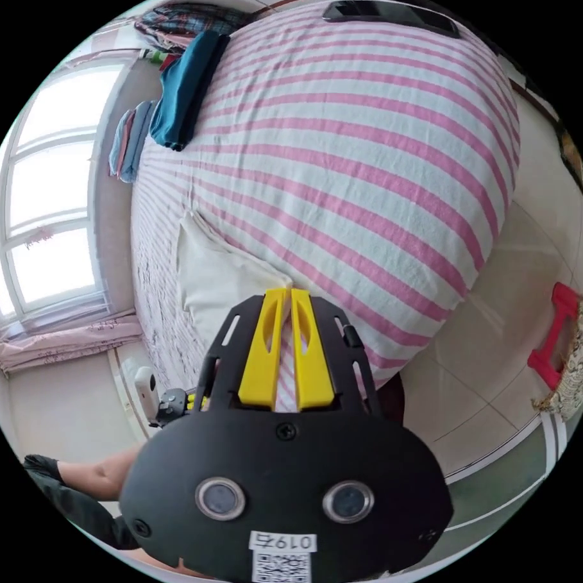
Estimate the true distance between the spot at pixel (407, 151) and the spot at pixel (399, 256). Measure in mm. That's roughly 89 mm.
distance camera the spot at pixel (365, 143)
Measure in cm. The camera is 12 cm from the spot at pixel (365, 143).
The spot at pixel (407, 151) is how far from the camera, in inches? Estimated at 4 in.
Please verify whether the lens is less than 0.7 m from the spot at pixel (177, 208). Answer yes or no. Yes
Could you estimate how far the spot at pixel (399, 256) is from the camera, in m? 0.13 m, roughly.
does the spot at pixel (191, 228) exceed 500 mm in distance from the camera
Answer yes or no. No
